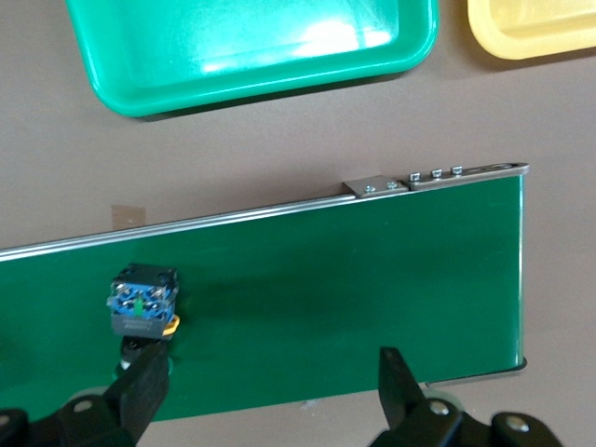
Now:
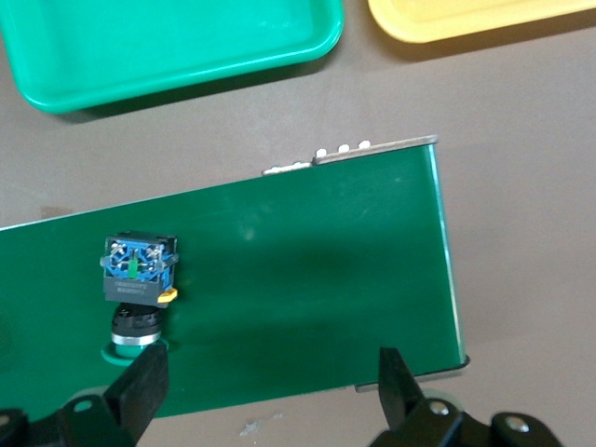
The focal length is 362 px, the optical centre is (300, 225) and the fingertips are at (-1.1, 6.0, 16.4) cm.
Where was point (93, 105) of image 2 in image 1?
[168, 110]
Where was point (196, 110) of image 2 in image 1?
[273, 113]
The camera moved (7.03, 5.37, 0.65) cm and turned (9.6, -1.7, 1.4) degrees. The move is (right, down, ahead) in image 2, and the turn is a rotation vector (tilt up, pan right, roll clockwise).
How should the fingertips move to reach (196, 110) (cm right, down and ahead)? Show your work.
In image 1: (273, 113)
Lens distortion: small
With the camera's turn undone = (273, 113) rotated by (-9.6, 1.7, -1.4) degrees = (283, 177)
Shift in x = 283 - 196 = 87 px
Pixels from centre = 283 - 300 = -17 px
Depth = (focal length * move right - pixels from centre * move ahead) / shift = (362 * 7.03 - (-17) * 0.65) / 87 = (2544.86 - (-11.05)) / 87 = 2555.91 / 87 = 29.4 cm
Right of the camera = (x - centre x) * depth / focal length = (196 - 300) * 29.4 / 362 = -8.4 cm
Down from the camera = (y - centre y) * depth / focal length = (110 - 225) * 29.4 / 362 = -9.3 cm
Offset = (right, down, depth) - fingertips = (-8.4, -9.3, 29.4) - (-1.1, 6.0, 16.4) = (-7.3, -15.3, 13.0) cm
Would closing now pinch that exact spot? no
